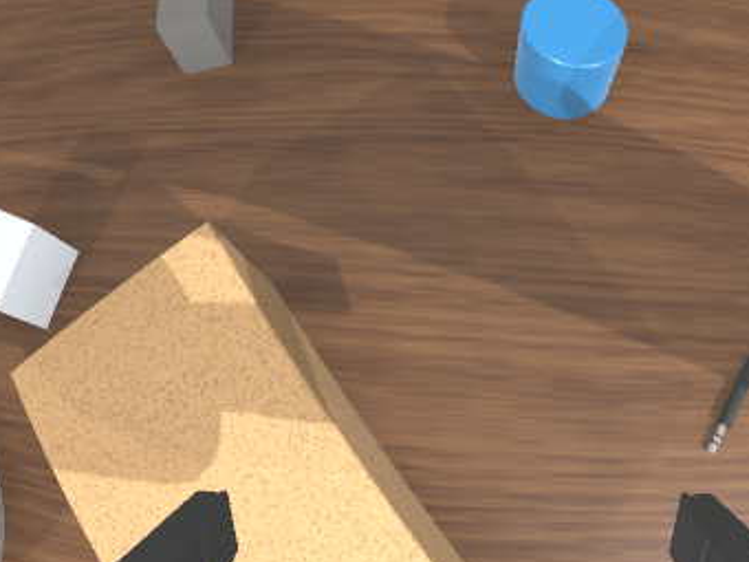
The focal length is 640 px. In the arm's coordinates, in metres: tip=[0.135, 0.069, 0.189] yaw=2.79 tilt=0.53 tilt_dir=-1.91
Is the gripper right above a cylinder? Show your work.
Cylinder: at (569, 51)
Spot straight below the gripper: (456, 496)
Gap right in the picture ~ 0.049 m
Gap up in the picture ~ 0.185 m
Picture right, in the arm's axes = (cos(yaw), sin(yaw)) = (cos(2.79), sin(2.79)) = (-0.939, 0.344)
Picture up, in the arm's axes = (-sin(yaw), cos(yaw)) = (-0.344, -0.939)
Move = gap right * picture right + gap up * picture up = 0.049 * (-0.939, 0.344) + 0.185 * (-0.344, -0.939) = (-0.110, -0.157) m
Target = tip + move = (0.135, 0.069) + (-0.110, -0.157) = (0.025, -0.088) m
Distance to move = sqrt((-0.110)**2 + (-0.157)**2) = 0.192 m
Lined up (within 0.02 m)? 0.192 >= 0.02, so no
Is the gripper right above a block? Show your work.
Block: at (197, 12)
Spot straight below the gripper: (456, 496)
Gap right in the picture ~ -0.128 m
Gap up in the picture ~ 0.219 m
Picture right, in the arm's axes = (cos(yaw), sin(yaw)) = (cos(2.79), sin(2.79)) = (-0.939, 0.344)
Picture up, in the arm's axes = (-sin(yaw), cos(yaw)) = (-0.344, -0.939)
Move = gap right * picture right + gap up * picture up = -0.128 * (-0.939, 0.344) + 0.219 * (-0.344, -0.939) = (0.045, -0.250) m
Target = tip + move = (0.135, 0.069) + (0.045, -0.250) = (0.180, -0.181) m
Distance to move = sqrt(0.045**2 + (-0.250)**2) = 0.254 m
Lined up (within 0.02 m)? 0.254 >= 0.02, so no
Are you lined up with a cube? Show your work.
Cube: at (12, 265)
Spot straight below the gripper: (456, 496)
Gap right in the picture ~ -0.203 m
Gap up in the picture ~ 0.089 m
Picture right, in the arm's axes = (cos(yaw), sin(yaw)) = (cos(2.79), sin(2.79)) = (-0.939, 0.344)
Picture up, in the arm's axes = (-sin(yaw), cos(yaw)) = (-0.344, -0.939)
Move = gap right * picture right + gap up * picture up = -0.203 * (-0.939, 0.344) + 0.089 * (-0.344, -0.939) = (0.160, -0.153) m
Target = tip + move = (0.135, 0.069) + (0.160, -0.153) = (0.295, -0.084) m
Distance to move = sqrt(0.160**2 + (-0.153)**2) = 0.221 m
Lined up (within 0.02 m)? 0.221 >= 0.02, so no
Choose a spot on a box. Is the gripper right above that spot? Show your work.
Box: at (289, 472)
Spot straight below the gripper: (456, 496)
Gap right in the picture ~ -0.051 m
Gap up in the picture ~ 0.010 m
Picture right, in the arm's axes = (cos(yaw), sin(yaw)) = (cos(2.79), sin(2.79)) = (-0.939, 0.344)
Picture up, in the arm's axes = (-sin(yaw), cos(yaw)) = (-0.344, -0.939)
Move = gap right * picture right + gap up * picture up = -0.051 * (-0.939, 0.344) + 0.010 * (-0.344, -0.939) = (0.044, -0.027) m
Target = tip + move = (0.135, 0.069) + (0.044, -0.027) = (0.179, 0.042) m
Distance to move = sqrt(0.044**2 + (-0.027)**2) = 0.052 m
Lined up (within 0.02 m)? 0.052 >= 0.02, so no
